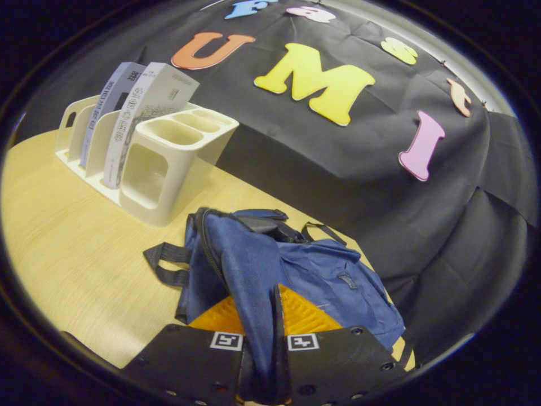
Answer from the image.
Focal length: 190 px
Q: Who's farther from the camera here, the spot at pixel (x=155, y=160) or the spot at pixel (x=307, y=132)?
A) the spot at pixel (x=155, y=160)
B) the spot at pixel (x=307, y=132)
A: B
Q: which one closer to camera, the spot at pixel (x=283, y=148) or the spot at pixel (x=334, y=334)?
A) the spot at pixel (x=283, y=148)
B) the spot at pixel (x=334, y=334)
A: B
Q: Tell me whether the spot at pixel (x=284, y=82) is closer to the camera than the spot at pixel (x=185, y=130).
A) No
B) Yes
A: A
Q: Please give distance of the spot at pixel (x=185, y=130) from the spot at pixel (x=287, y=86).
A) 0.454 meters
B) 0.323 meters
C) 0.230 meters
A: A
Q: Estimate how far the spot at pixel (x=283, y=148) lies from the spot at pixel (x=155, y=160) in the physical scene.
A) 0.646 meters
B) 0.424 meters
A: B
